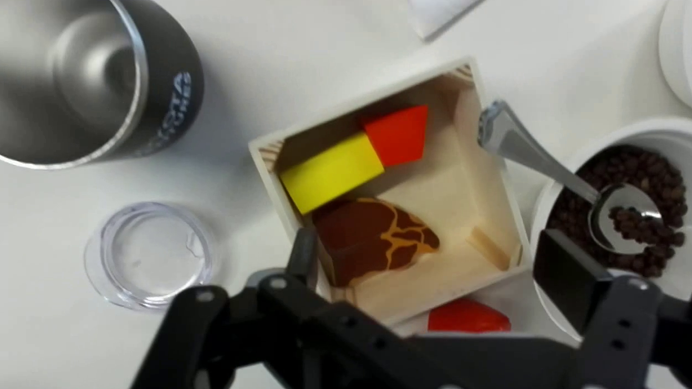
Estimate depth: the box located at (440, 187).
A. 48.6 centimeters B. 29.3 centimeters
B
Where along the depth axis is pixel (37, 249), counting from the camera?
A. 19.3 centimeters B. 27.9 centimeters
B
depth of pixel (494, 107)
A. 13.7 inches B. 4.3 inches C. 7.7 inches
C
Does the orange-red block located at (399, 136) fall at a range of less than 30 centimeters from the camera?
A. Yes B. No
A
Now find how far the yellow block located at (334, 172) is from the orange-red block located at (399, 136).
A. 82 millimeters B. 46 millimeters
B
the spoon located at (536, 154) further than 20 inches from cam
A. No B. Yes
A
